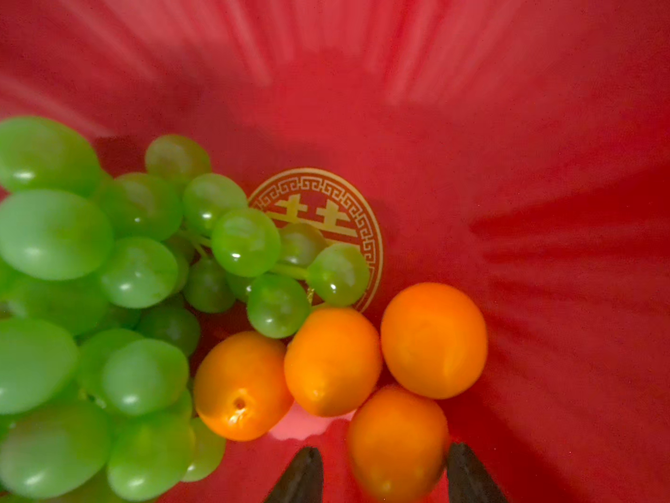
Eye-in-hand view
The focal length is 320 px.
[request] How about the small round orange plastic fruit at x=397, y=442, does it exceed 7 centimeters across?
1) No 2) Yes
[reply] 1)
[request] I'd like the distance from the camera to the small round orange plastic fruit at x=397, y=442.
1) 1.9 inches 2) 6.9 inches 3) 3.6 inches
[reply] 3)
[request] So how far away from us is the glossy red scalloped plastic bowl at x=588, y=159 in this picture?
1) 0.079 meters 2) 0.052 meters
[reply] 1)
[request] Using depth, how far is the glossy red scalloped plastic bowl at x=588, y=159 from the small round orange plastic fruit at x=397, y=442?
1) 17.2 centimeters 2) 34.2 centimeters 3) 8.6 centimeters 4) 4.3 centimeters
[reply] 3)
